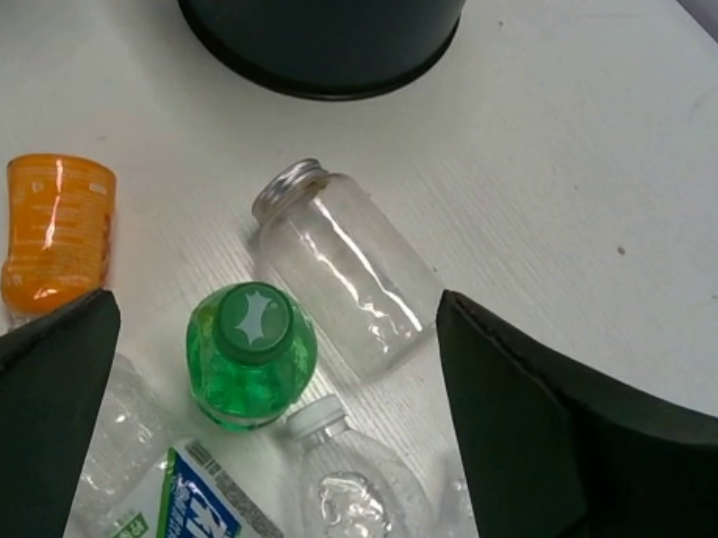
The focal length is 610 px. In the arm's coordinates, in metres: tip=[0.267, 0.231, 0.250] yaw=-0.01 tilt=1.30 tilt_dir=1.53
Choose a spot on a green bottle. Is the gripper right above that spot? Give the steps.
Green bottle: pixel (251, 338)
Going straight down, the gripper lands at: (253, 388)
Error right in the picture ~ -0.003 m
Error up in the picture ~ 0.012 m
Picture right, in the arm's axes = (cos(yaw), sin(yaw)) = (cos(-0.01), sin(-0.01)) = (1.000, -0.010)
Picture up, in the arm's axes = (-sin(yaw), cos(yaw)) = (0.010, 1.000)
Move = error right * picture right + error up * picture up = -0.003 * (1.000, -0.010) + 0.012 * (0.010, 1.000) = (-0.003, 0.012) m
Target = tip + move = (0.267, 0.231) + (-0.003, 0.012) = (0.264, 0.243) m
Distance to move = sqrt((-0.003)**2 + 0.012**2) = 0.012 m
Lined up (within 0.02 m)? 0.012 < 0.02, so yes
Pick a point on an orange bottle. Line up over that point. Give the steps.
Orange bottle: pixel (60, 193)
Going straight down, the gripper lands at: (253, 388)
Error right in the picture ~ -0.110 m
Error up in the picture ~ 0.115 m
Picture right, in the arm's axes = (cos(yaw), sin(yaw)) = (cos(-0.01), sin(-0.01)) = (1.000, -0.010)
Picture up, in the arm's axes = (-sin(yaw), cos(yaw)) = (0.010, 1.000)
Move = error right * picture right + error up * picture up = -0.110 * (1.000, -0.010) + 0.115 * (0.010, 1.000) = (-0.109, 0.116) m
Target = tip + move = (0.267, 0.231) + (-0.109, 0.116) = (0.158, 0.347) m
Distance to move = sqrt((-0.109)**2 + 0.116**2) = 0.159 m
Lined up already (within 0.02 m)? 0.159 >= 0.02, so no
